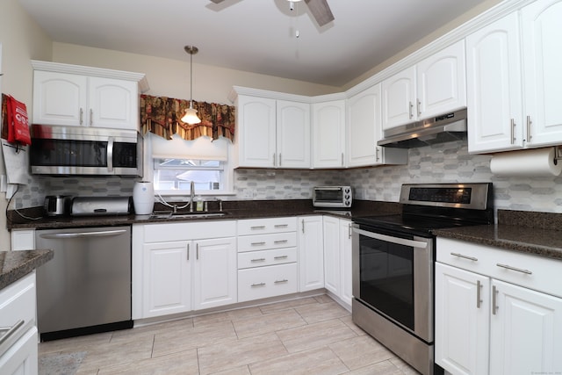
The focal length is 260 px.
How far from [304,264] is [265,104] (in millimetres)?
1811

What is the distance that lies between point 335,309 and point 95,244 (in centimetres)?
219

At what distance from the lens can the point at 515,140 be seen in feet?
4.89

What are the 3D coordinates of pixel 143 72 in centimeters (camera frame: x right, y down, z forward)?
(-149, -124, 283)

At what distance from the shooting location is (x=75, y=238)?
203 centimetres

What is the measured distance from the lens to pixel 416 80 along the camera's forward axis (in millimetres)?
2096

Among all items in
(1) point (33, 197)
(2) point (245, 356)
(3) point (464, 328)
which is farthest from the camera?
(1) point (33, 197)

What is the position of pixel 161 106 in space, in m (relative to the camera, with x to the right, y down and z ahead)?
(-1.27, -0.85, 2.77)

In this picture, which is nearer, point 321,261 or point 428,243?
point 428,243

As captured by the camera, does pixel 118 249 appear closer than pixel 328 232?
Yes

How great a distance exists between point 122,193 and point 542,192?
11.2 feet

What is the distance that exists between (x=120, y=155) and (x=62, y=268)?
1017 mm

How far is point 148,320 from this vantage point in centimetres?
230

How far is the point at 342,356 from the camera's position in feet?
6.01

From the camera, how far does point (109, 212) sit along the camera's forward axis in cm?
241

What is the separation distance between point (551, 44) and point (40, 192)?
3728 millimetres

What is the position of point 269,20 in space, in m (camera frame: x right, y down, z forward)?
(-0.10, -1.42, 2.24)

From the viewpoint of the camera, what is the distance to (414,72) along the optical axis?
6.94 ft

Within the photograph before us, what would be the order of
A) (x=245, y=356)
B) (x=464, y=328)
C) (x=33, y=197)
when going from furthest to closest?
(x=33, y=197) → (x=245, y=356) → (x=464, y=328)

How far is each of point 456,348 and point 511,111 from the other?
137cm

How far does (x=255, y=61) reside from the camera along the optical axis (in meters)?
2.94

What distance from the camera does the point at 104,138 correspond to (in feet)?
7.69

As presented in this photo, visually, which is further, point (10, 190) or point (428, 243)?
point (10, 190)
